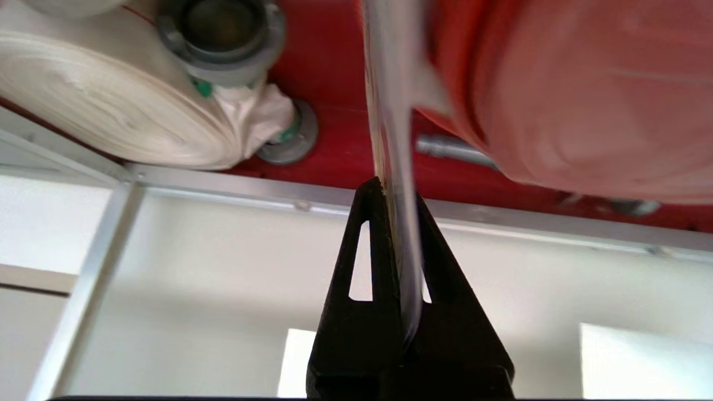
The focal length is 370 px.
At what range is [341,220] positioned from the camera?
50.4cm

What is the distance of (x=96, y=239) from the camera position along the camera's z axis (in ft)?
1.588

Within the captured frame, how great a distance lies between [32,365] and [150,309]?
237 mm

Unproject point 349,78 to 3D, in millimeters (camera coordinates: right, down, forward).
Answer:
(-10, -171, 517)

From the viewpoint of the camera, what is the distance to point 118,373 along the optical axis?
1.480 ft

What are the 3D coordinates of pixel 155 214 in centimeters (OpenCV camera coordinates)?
(-28.1, 1.9, 51.3)

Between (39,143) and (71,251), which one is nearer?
(39,143)

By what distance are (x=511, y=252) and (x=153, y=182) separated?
0.495 m

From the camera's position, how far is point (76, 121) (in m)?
0.414

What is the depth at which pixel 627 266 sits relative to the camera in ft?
1.553

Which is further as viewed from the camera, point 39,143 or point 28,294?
point 28,294

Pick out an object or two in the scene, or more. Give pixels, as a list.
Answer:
- inspection card [388, 109]

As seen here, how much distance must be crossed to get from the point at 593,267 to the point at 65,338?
0.665 meters

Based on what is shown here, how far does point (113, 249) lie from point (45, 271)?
0.178 m

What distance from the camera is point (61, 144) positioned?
41.7 cm

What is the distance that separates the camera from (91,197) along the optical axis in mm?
584

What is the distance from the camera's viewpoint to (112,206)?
1.640ft
